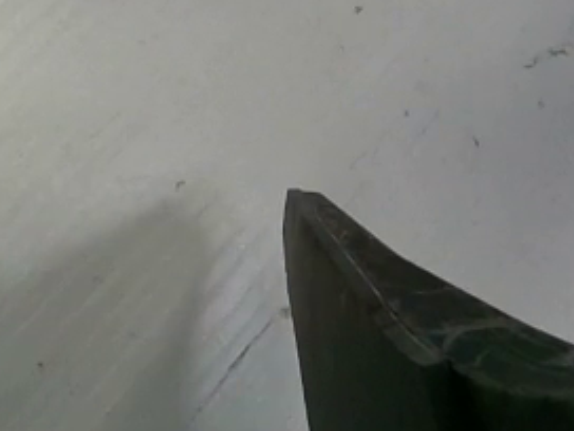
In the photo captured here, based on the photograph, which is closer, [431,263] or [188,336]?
[188,336]

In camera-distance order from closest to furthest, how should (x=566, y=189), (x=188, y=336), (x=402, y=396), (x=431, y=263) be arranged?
(x=402, y=396)
(x=188, y=336)
(x=431, y=263)
(x=566, y=189)

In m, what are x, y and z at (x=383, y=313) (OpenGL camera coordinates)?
(0.010, -0.010, -0.093)

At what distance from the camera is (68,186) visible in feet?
0.513

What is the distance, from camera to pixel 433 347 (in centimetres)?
8.3

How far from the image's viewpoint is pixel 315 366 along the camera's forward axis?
0.128 metres

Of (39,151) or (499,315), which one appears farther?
(39,151)

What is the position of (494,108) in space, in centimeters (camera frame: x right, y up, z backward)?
(5.0, 2.7, -21.2)

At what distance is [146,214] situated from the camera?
16.4 cm

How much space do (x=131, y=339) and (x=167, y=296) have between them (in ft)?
0.036

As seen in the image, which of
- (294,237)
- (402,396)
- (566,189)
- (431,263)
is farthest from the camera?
(566,189)

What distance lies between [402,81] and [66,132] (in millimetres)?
82

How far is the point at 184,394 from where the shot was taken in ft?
0.540

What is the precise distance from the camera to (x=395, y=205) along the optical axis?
194 millimetres

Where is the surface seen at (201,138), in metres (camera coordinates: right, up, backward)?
(-0.018, 0.016, -0.172)

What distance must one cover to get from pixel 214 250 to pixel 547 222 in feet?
0.296

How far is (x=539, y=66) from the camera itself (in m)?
0.221

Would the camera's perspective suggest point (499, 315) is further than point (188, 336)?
No

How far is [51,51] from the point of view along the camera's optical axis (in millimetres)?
157

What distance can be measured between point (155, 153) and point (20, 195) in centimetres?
2.9

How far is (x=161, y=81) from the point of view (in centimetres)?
16.8

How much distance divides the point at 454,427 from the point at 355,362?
33 millimetres
